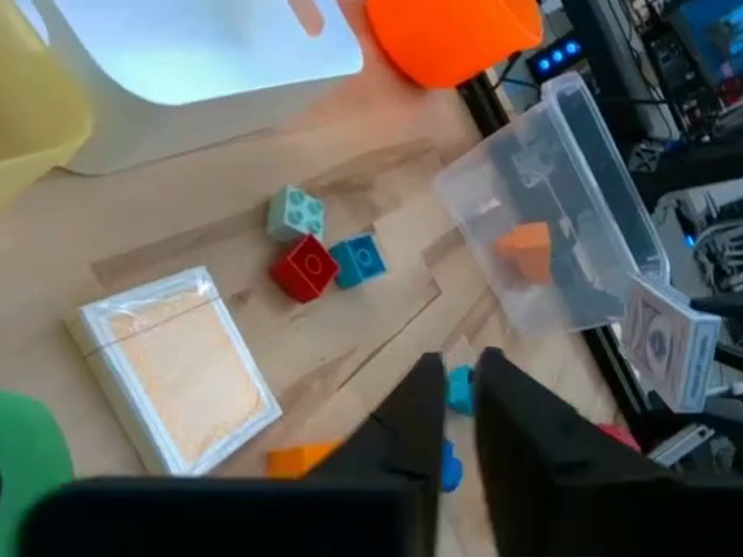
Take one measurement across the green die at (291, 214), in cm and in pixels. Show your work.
Real size ≈ 3.5 cm
Endpoints: (269, 212), (322, 217)
Size in pixels = √((322 - 269)² + (217 - 212)²) = 53 px
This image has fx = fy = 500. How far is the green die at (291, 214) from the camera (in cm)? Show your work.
Distance = focal length · real size / size in pixels = 500 · 3.5 / 53 = 33.0 cm
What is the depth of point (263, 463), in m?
0.27
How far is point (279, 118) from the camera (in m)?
0.35
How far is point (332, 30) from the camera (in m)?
0.34
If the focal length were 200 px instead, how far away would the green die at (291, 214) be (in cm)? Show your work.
Distance = focal length · real size / size in pixels = 200 · 3.5 / 53 = 13.2 cm
